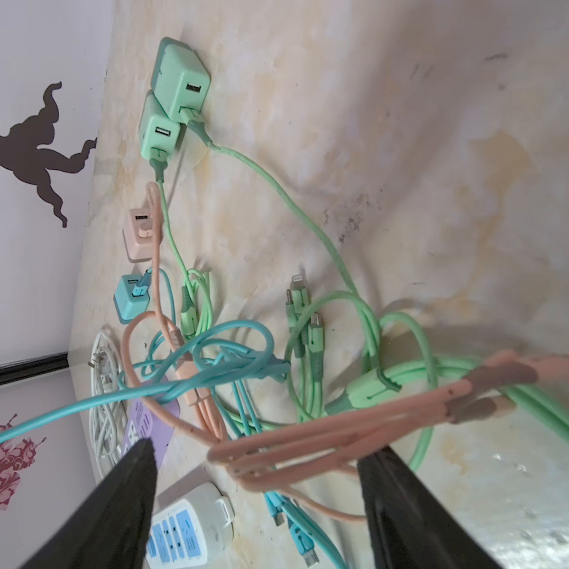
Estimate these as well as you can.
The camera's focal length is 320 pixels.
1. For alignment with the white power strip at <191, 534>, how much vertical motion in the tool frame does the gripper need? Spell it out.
Twenty-three centimetres down
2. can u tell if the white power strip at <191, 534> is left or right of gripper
Left
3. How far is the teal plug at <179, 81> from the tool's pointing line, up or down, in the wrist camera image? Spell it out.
Ten centimetres up
